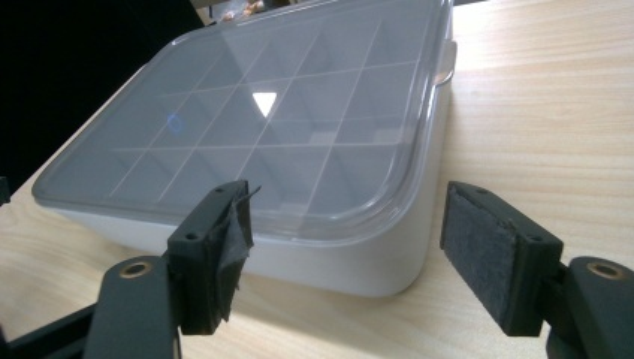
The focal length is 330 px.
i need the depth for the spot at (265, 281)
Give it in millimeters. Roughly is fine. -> 233
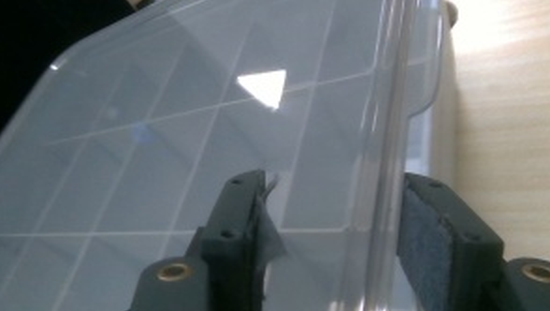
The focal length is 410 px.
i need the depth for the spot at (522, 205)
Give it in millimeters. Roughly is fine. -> 181
